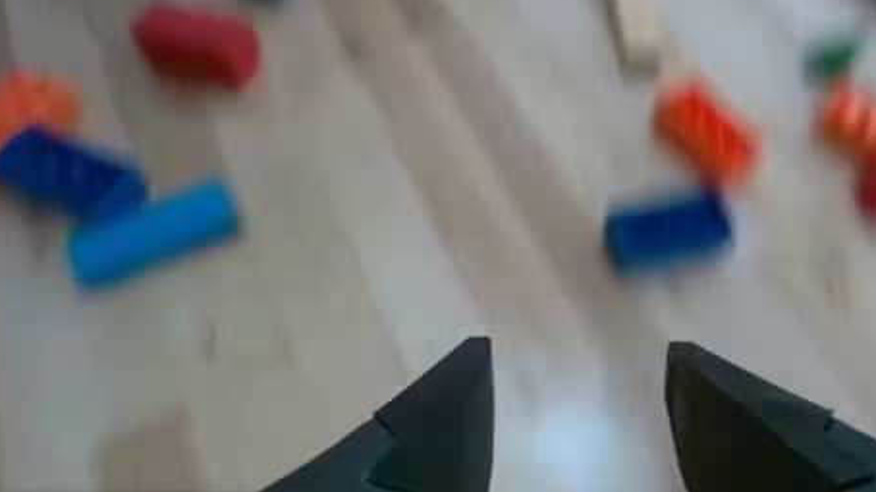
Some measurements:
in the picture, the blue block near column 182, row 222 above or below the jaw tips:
above
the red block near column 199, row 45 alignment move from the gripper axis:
19cm to the left and 5cm up
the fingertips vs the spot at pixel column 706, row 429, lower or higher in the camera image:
higher
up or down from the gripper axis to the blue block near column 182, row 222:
down
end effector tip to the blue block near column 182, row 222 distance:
27cm
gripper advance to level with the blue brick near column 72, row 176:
20cm
